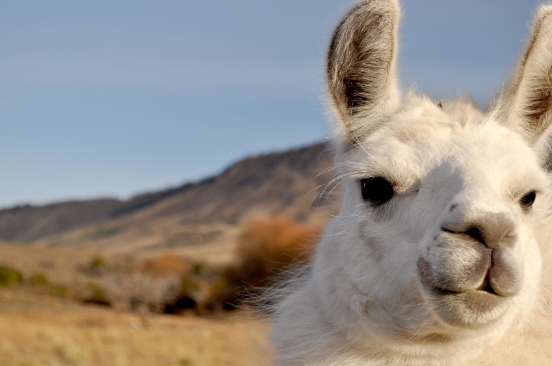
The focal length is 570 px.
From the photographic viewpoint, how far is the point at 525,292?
2.39 metres

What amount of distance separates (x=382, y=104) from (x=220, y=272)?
52190 mm

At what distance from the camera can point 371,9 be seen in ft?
8.67

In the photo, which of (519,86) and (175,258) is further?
(175,258)

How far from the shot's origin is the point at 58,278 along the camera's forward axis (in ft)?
183

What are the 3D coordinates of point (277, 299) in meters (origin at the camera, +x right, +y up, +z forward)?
(0.01, -0.74, 3.65)

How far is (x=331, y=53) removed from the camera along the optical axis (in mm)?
2784

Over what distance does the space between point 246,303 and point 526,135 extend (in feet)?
6.93

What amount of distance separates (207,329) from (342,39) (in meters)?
26.6

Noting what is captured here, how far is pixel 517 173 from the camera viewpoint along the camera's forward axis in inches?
98.2

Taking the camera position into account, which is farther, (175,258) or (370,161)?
(175,258)

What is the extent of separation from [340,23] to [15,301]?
36281 mm

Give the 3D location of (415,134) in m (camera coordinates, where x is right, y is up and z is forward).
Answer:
(0.64, 0.22, 2.63)

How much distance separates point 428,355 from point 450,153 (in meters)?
0.88

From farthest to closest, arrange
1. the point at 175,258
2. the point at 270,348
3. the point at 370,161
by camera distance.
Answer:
1. the point at 175,258
2. the point at 270,348
3. the point at 370,161

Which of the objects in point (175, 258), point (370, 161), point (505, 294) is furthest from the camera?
point (175, 258)

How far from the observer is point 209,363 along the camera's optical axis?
15365 millimetres

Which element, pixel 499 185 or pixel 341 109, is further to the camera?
pixel 341 109

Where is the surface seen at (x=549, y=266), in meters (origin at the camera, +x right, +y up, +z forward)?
(1.32, -0.40, 2.78)

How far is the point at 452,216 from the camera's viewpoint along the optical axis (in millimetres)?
2168

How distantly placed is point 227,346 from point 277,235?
30.4 metres

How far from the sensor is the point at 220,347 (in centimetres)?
2018

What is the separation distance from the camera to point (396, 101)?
2.90 m
